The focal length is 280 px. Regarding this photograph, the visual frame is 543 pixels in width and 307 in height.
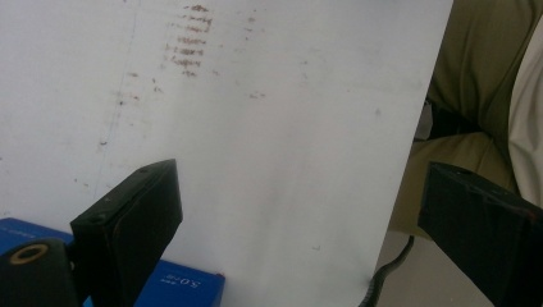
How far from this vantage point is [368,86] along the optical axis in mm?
274

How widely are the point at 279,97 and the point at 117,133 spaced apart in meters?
0.174

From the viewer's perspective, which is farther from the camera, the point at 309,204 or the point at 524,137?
the point at 524,137

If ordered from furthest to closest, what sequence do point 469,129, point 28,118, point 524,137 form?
1. point 469,129
2. point 524,137
3. point 28,118

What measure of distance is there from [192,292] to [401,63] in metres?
0.293

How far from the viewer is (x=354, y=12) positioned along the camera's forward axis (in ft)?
0.893

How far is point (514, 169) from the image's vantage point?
355 millimetres

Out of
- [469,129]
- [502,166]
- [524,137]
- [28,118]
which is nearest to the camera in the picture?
[28,118]

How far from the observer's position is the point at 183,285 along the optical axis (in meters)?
0.257

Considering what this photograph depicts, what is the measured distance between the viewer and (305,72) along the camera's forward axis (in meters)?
0.277

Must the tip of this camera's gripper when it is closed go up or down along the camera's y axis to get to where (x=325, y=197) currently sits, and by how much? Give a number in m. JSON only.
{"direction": "down", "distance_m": 0.036}

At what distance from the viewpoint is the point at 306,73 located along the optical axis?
0.908 feet

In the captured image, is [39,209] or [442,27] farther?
[39,209]

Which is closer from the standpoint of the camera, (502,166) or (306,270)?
(306,270)

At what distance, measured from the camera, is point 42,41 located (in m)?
0.291

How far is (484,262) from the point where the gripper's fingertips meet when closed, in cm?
6.5

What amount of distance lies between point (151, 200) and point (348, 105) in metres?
0.235

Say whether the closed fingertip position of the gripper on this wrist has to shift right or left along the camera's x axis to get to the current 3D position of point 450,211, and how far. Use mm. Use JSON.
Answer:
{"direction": "right", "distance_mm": 42}

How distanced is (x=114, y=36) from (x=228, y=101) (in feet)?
0.454

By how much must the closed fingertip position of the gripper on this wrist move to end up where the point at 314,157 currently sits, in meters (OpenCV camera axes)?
(0.033, -0.003, 0.165)

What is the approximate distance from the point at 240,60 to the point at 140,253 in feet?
0.791

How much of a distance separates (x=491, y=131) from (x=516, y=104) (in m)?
0.055

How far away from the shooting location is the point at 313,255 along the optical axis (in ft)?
0.924

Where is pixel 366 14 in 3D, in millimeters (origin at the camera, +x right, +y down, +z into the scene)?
(93, -137, 272)

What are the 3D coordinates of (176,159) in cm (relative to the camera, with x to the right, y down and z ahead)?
(-9.9, 0.5, 28.7)

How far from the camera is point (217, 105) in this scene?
0.283 metres

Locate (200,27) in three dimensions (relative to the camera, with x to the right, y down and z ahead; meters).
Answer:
(-0.073, -0.129, 0.281)
